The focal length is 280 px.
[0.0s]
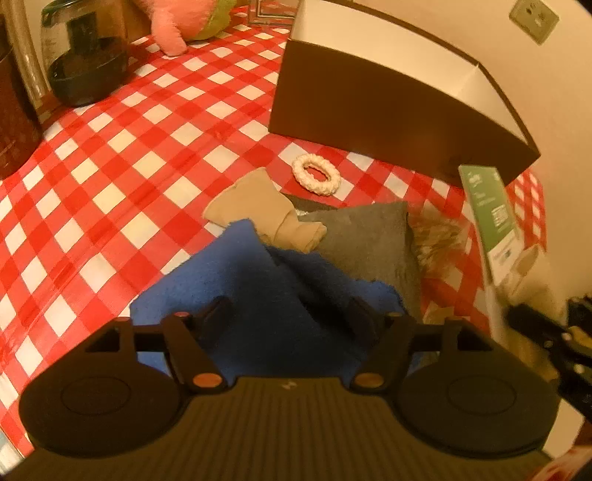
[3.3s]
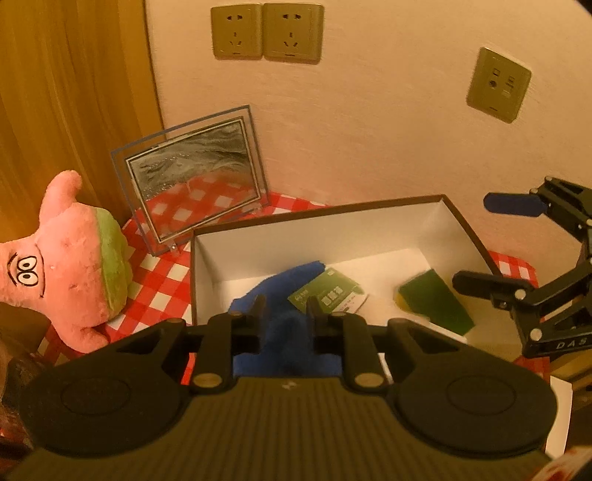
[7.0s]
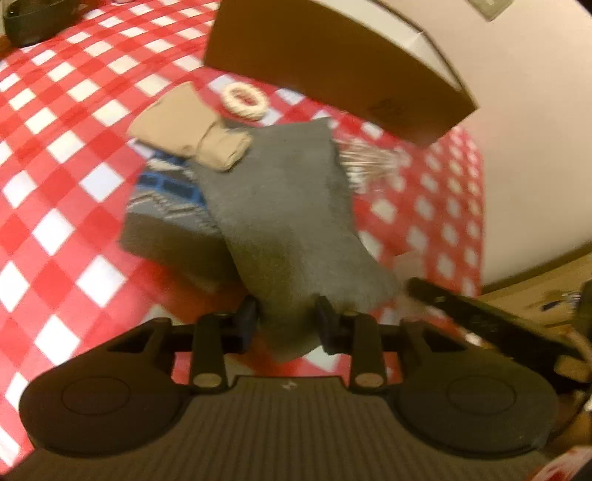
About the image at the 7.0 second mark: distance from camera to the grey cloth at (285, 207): 7.5 in
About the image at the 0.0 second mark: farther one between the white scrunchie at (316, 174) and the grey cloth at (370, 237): The white scrunchie
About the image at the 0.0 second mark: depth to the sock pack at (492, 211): 5.5 in
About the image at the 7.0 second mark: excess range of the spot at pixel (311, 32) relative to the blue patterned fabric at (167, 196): 1.9 in
